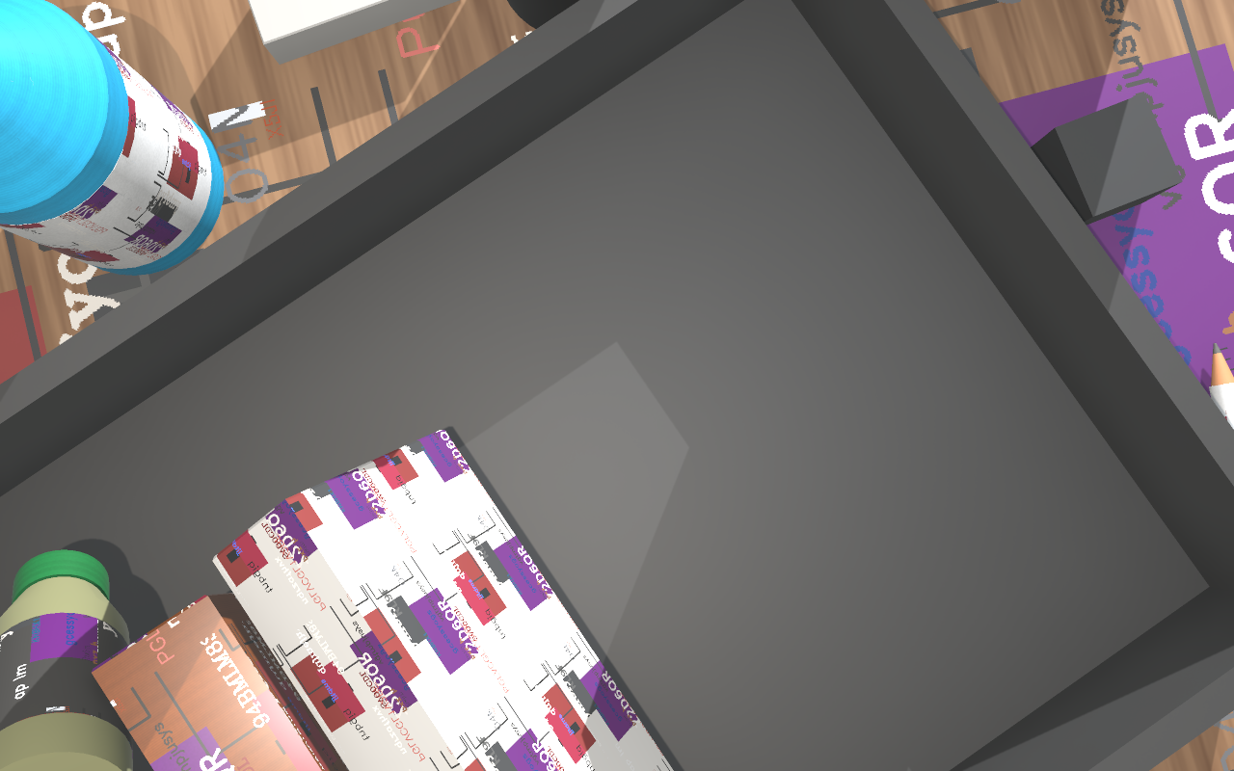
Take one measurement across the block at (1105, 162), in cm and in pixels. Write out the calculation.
True size: about 3.5 cm
Edge pixels: (1085, 116), (1125, 208)
Size in pixels = sqrt((1125 - 1085)^2 + (208 - 116)^2) = 100 px
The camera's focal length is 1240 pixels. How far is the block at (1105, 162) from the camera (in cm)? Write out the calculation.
Depth = focal length * true size / size in pixels = 1240 * 3.5 / 100 = 43.4 cm
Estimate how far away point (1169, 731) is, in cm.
38.3
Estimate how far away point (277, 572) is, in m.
0.372
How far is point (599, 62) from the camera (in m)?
0.434
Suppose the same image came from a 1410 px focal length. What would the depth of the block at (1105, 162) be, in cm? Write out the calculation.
Depth = focal length * true size / size in pixels = 1410 * 3.5 / 100 = 49.4 cm
